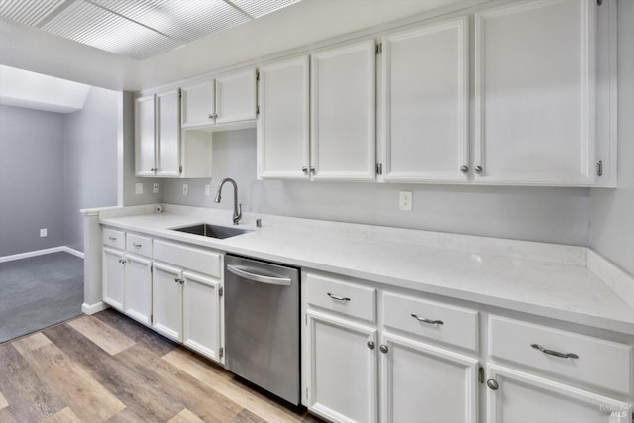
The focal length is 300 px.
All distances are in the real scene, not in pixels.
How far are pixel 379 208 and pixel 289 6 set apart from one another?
1282 millimetres

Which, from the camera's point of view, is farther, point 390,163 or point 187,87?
point 187,87

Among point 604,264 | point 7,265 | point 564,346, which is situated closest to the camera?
point 564,346

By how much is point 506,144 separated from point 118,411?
251 centimetres

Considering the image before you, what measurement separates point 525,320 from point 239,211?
2209 millimetres

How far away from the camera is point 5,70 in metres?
3.76

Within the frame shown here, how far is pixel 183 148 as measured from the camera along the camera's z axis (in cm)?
279

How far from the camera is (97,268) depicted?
292 cm

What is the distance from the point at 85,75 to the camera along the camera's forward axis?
261cm

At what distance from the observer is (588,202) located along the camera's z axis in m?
1.48

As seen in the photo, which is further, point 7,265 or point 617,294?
point 7,265

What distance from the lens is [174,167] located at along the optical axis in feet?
9.30

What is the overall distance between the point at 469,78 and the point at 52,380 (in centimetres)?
308

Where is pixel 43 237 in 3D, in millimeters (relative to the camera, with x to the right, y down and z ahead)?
(-4347, 409, 4789)

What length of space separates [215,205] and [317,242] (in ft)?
4.78

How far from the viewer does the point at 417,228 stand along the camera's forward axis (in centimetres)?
191

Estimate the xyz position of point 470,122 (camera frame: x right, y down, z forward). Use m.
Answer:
(0.76, -0.44, 1.49)

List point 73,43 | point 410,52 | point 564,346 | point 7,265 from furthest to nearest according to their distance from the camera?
1. point 7,265
2. point 73,43
3. point 410,52
4. point 564,346

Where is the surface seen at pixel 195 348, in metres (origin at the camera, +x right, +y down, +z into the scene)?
(-0.86, 0.97, 2.15)

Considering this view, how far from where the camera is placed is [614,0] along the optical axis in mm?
1190

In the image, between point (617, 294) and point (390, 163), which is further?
point (390, 163)

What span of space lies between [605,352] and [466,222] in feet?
2.92

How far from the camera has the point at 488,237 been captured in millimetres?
1693
